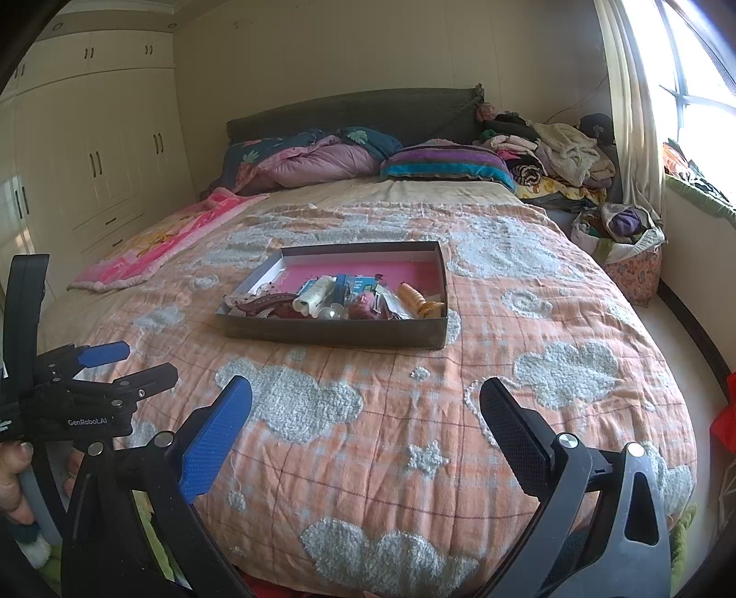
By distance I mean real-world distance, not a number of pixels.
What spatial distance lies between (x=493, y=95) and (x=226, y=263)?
7.416ft

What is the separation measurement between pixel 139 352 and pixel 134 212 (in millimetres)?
2434

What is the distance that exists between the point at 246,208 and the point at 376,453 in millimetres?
1213

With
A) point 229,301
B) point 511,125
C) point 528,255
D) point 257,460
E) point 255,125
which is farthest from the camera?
point 255,125

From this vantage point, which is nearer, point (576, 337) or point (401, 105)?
point (576, 337)

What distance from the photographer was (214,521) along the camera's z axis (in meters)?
0.180

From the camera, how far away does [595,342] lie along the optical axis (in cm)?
26.9

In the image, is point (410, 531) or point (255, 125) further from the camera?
point (255, 125)

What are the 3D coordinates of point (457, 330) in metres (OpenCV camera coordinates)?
(0.112, 0.035, 0.330)

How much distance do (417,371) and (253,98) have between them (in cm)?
277.5

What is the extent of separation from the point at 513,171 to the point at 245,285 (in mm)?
1544

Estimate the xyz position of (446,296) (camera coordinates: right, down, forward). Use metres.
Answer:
(0.095, -0.006, 0.325)

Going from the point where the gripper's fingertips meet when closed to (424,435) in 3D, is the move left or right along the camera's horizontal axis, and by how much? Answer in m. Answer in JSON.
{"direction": "right", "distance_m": 0.050}

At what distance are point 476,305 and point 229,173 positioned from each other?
5.029ft

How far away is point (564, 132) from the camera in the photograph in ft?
4.083

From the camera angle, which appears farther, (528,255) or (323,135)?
(323,135)

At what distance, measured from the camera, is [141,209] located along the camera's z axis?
190.3 centimetres

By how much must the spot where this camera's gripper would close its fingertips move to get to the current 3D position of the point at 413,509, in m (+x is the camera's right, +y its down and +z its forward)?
(0.036, 0.124, 0.044)

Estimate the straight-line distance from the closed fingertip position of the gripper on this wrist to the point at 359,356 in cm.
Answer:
19.0

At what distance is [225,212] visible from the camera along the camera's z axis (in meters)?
1.044

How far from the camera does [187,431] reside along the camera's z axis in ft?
0.228

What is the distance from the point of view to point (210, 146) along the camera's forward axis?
2.226 meters

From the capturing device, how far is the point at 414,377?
282mm

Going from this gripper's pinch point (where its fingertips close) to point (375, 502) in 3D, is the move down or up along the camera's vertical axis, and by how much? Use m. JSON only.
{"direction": "down", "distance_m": 0.122}

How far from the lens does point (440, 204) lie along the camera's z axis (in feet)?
2.554

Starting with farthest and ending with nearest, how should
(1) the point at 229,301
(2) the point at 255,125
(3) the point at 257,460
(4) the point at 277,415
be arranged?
(2) the point at 255,125, (1) the point at 229,301, (4) the point at 277,415, (3) the point at 257,460

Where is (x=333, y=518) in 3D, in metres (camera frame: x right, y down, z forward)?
(-0.026, 0.173, 0.176)
